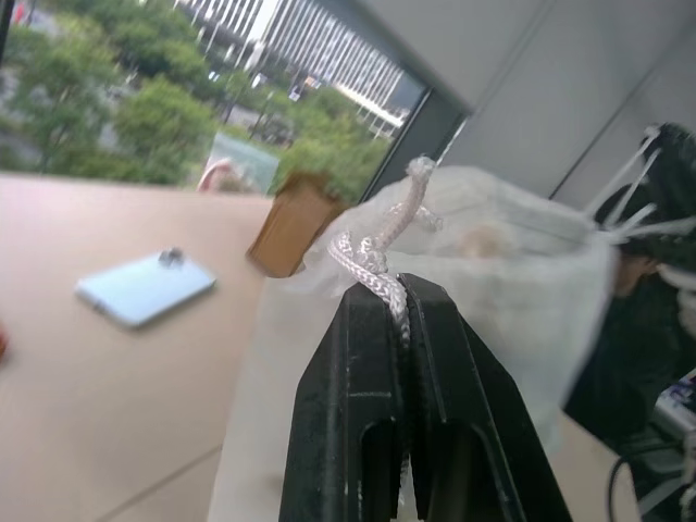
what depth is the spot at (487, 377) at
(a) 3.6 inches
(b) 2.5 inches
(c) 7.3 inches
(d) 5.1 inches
(b)
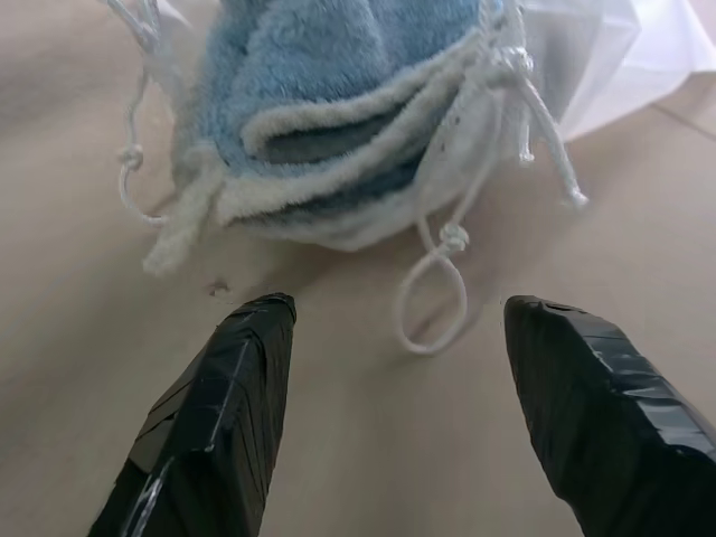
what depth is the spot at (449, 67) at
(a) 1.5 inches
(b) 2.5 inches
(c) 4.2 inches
(c)
